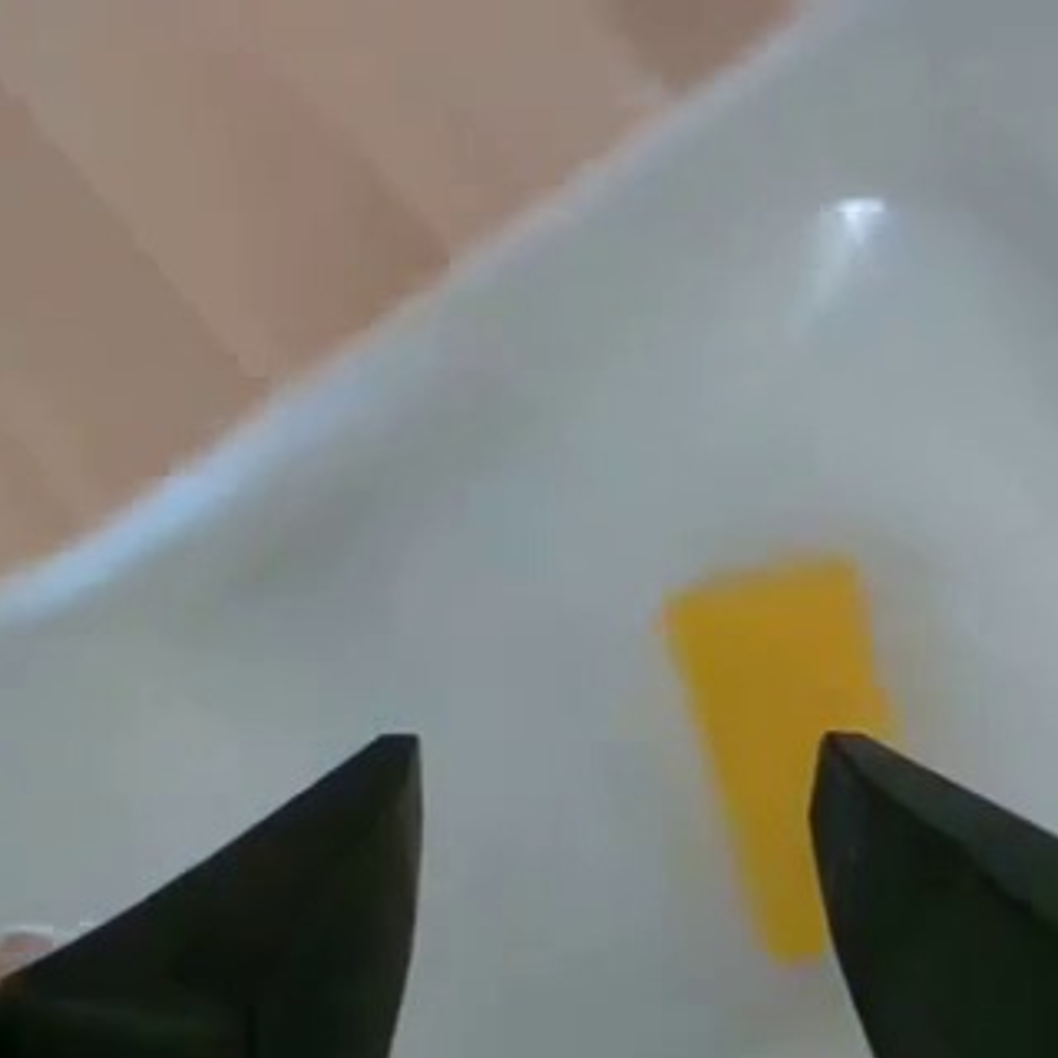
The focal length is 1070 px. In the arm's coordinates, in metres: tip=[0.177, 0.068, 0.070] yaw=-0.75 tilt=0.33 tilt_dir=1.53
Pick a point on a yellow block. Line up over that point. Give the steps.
Yellow block: pixel (778, 745)
Going straight down, the gripper lands at: (678, 656)
Offset right in the image ≈ 0.018 m
Offset up in the image ≈ -0.015 m
Image right, in the arm's axes = (cos(yaw), sin(yaw)) = (cos(-0.75), sin(-0.75)) = (0.732, -0.682)
Image up, in the arm's axes = (-sin(yaw), cos(yaw)) = (0.682, 0.732)
Move = offset right × image right + offset up × image up = 0.018 × (0.732, -0.682) + (-0.015) × (0.682, 0.732) = (0.003, -0.023) m
New position = tip + move = (0.177, 0.068) + (0.003, -0.023) = (0.180, 0.045) m
Distance to move = √(0.003² + (-0.023)²) = 0.023 m
Lined up before moving (within 0.02 m)? 0.023 ≥ 0.02, so no
